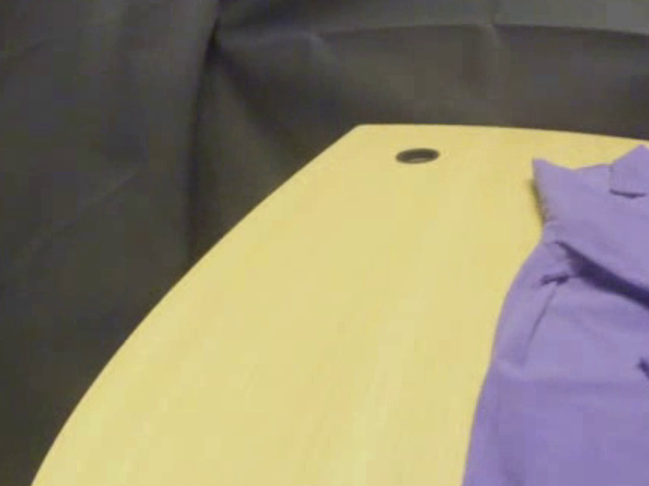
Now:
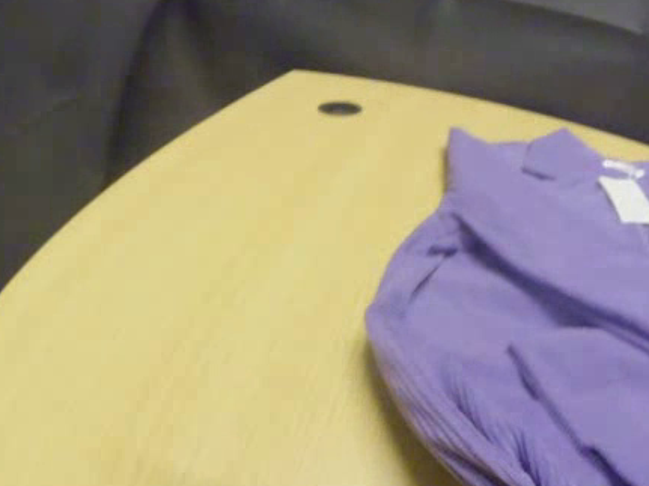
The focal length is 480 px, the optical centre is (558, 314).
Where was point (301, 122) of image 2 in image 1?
[382, 174]
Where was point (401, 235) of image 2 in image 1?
[512, 270]
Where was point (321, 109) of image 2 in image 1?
[398, 158]
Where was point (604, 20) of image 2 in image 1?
out of view
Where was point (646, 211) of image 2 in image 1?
out of view
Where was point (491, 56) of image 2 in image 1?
[550, 85]
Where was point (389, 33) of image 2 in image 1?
[444, 77]
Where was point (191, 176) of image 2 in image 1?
[283, 235]
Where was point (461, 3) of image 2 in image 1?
[507, 38]
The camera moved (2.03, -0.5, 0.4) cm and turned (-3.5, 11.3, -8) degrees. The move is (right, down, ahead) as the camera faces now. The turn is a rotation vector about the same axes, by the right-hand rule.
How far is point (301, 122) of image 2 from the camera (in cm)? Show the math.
In image 1: (382, 174)
Lens distortion: too large to triangulate
Estimated depth ≈ 48.0 cm
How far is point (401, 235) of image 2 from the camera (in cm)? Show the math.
In image 1: (512, 270)
Lens distortion: too large to triangulate
Estimated depth ≈ 37.6 cm
